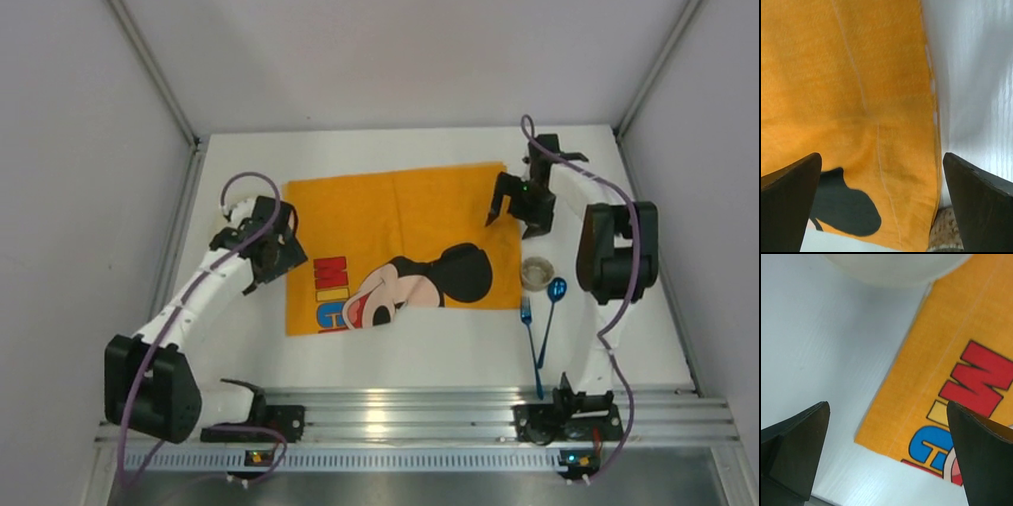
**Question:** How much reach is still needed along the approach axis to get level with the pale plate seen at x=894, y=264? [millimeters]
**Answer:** About 141 mm

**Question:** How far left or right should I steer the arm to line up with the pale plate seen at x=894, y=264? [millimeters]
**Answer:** 6 mm right

